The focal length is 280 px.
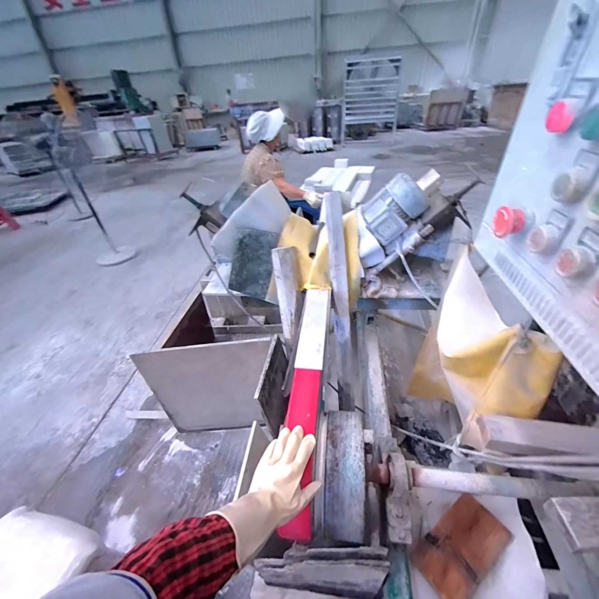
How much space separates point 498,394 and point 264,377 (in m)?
0.634

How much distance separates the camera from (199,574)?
1.027 ft

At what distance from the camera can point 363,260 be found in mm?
1018

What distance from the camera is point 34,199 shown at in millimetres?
1995

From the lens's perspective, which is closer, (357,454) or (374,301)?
(357,454)

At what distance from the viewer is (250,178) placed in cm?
175.6

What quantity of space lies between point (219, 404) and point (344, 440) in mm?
803

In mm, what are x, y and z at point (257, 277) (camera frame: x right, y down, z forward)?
(-155, -81, 1052)

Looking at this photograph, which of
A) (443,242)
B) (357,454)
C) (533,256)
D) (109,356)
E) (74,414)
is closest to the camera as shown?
(533,256)

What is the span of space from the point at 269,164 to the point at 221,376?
4.194ft

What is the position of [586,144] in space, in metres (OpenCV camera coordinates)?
(0.266, -0.143, 0.263)

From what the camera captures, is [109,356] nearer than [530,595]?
No

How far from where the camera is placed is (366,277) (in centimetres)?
104.4

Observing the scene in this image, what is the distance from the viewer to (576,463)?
44.7 cm

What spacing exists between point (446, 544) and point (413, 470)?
23.1 cm

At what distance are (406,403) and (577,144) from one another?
4.567ft

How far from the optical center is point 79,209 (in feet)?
6.841

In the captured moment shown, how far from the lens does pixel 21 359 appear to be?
60.44 inches

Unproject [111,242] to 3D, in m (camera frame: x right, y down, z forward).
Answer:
(-1.564, -0.473, 2.363)

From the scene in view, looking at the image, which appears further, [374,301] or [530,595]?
[374,301]

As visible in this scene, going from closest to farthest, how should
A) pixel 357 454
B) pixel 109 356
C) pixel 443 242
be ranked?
pixel 357 454, pixel 443 242, pixel 109 356

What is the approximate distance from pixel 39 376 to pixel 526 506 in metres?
2.111

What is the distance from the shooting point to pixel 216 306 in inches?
69.81
